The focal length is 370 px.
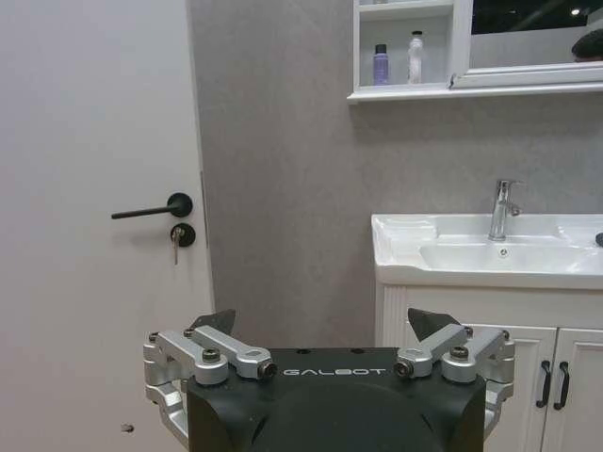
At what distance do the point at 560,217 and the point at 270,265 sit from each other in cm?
57.8

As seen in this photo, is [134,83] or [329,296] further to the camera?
[329,296]

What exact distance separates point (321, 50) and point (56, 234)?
0.558 m

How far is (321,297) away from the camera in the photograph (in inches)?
31.36

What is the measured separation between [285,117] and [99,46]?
33.3cm

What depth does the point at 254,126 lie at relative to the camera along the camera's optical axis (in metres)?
0.739

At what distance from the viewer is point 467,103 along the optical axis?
0.680m

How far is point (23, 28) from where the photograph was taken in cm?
47.8

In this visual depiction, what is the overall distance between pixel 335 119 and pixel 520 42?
342mm

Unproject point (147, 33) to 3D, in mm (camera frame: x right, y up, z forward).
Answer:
(-219, 277, 513)

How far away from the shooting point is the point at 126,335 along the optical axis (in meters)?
0.598

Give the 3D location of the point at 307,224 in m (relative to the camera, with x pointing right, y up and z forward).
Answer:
(0.008, 0.012, 0.769)

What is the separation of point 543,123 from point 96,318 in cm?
85.2

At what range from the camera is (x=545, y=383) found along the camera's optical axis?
1.793 feet

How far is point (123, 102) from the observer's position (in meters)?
0.538

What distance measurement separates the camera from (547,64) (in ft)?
2.097

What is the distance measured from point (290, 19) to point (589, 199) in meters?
0.662

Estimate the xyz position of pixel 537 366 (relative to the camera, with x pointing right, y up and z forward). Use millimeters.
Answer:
(352, -206, 551)

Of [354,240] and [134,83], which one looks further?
[354,240]

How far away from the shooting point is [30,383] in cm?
54.7

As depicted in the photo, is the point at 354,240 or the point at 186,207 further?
the point at 354,240
